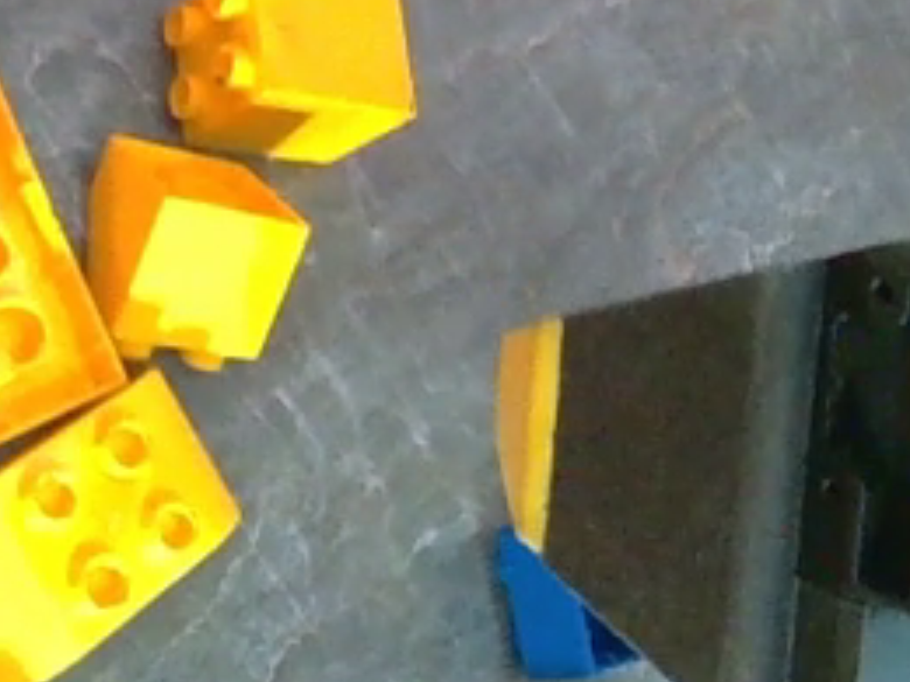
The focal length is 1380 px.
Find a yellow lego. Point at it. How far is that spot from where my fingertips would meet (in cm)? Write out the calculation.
Where the fingertips would meet: pixel (332, 645), depth ~ 9.4 cm
Yellow lego: pixel (78, 533), depth ~ 22.5 cm
Forward = object depth - fingertip depth = 22.5 - 9.4 = 13.1 cm
Right of the fingertips ~ -4.0 cm
Down from the fingertips ~ 3.0 cm
Distance = sqrt(forward**2 + right**2 + down**2) = sqrt(13.1**2 + (-4.0)**2 + 3.0**2) = 14.0 cm
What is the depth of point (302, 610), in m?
0.267
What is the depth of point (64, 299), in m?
0.250
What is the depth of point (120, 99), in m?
0.284
